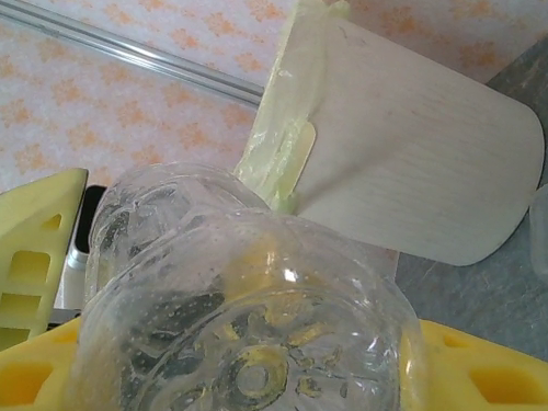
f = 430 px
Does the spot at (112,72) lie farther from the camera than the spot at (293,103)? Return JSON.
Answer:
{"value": true}
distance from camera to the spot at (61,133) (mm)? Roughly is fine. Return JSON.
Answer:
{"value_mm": 751}
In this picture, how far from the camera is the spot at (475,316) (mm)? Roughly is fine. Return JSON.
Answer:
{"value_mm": 486}
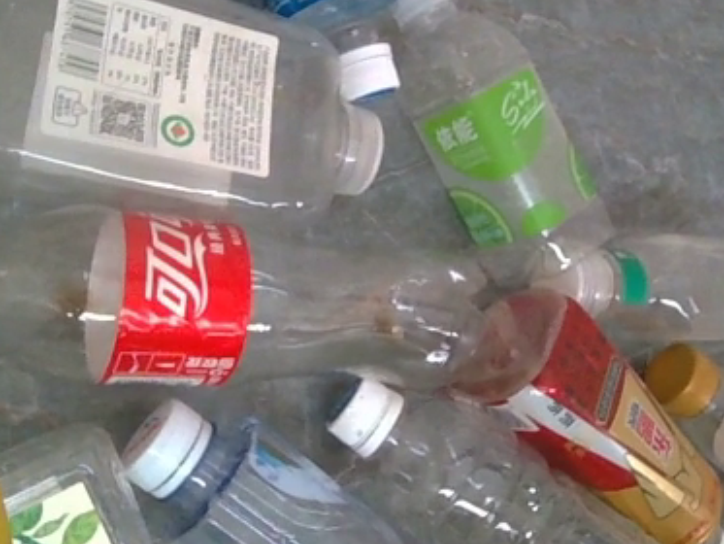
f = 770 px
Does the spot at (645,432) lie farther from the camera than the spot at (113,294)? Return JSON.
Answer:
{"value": true}
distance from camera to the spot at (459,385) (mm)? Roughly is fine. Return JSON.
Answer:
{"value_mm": 347}
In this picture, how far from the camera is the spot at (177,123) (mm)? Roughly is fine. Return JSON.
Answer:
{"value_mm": 279}
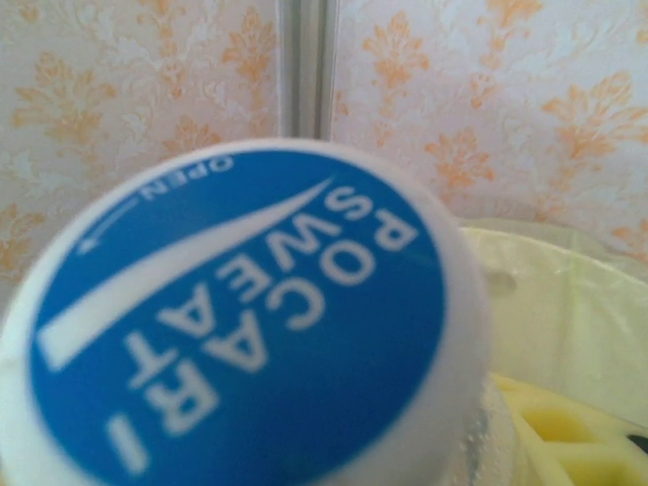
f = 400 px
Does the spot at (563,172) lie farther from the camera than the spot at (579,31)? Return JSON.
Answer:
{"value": true}
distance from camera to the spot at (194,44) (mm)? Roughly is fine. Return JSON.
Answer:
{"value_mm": 272}
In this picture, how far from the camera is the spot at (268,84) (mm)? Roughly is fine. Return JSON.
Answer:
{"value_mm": 341}
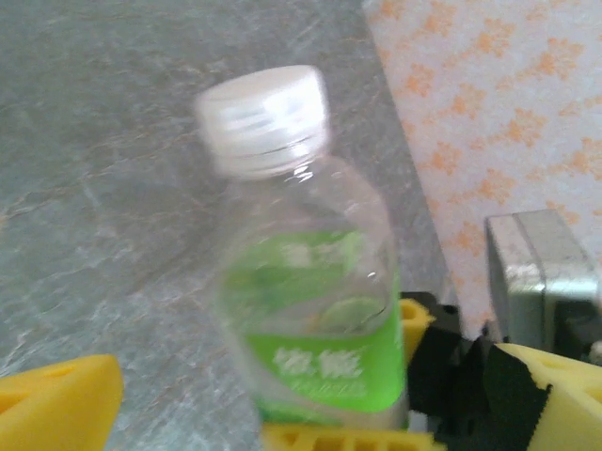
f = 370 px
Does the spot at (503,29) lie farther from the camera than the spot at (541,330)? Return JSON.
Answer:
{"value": true}
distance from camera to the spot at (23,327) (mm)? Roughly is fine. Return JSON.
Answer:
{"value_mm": 231}
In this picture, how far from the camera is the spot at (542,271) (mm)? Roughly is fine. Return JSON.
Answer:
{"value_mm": 106}
